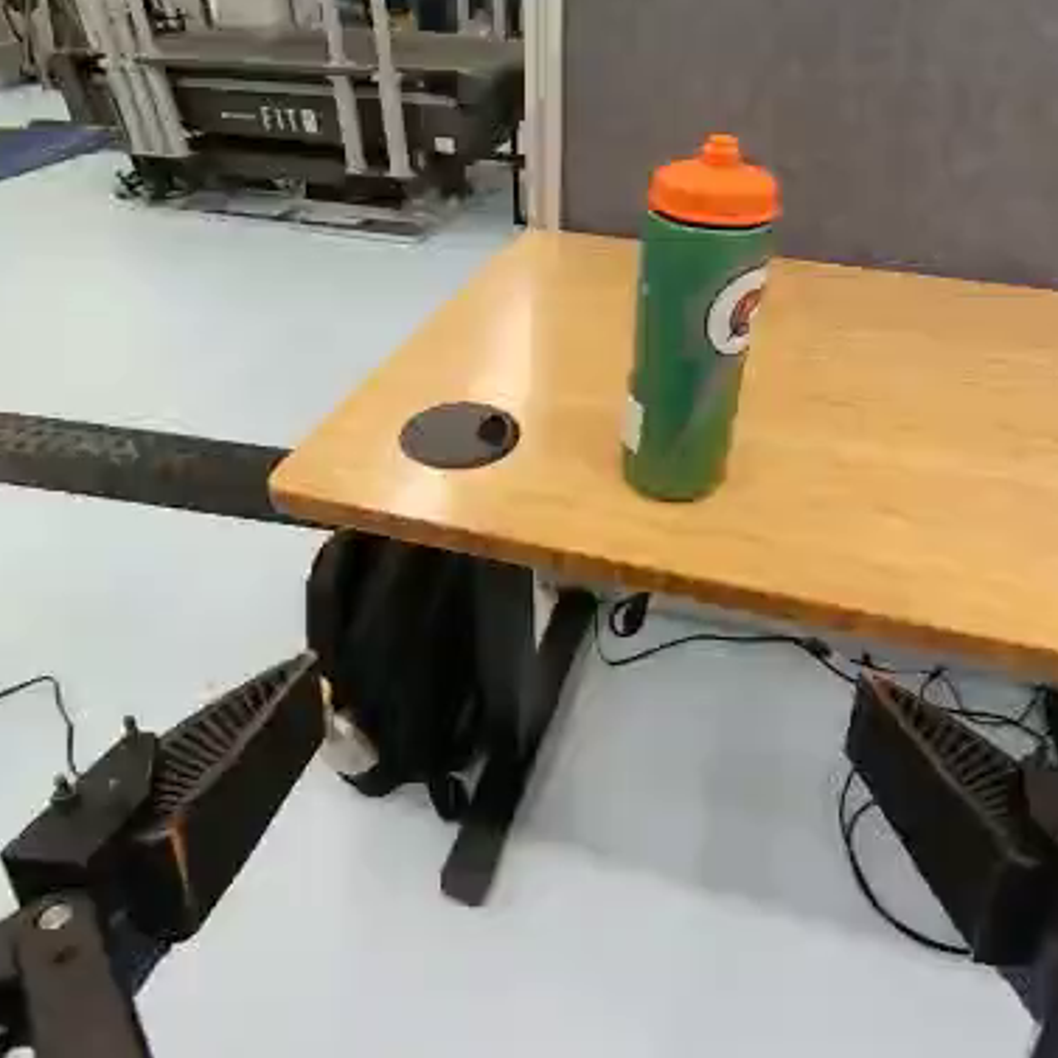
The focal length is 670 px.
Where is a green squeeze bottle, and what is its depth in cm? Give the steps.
Pixel: (686, 377)
Opposite edges: (670, 502), (722, 135)
Span in pixels = √((722 − 670)² + (502 − 135)²) = 371 px
Real span ≈ 21.0 cm
Depth = focal length × real span ÷ span in pixels = 670 × 21.0 ÷ 371 = 37.9 cm
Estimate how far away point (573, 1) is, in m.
0.727
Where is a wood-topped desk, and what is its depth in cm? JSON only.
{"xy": [1036, 450], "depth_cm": 50.6}
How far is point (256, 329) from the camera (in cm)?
211.4
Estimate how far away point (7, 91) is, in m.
4.942
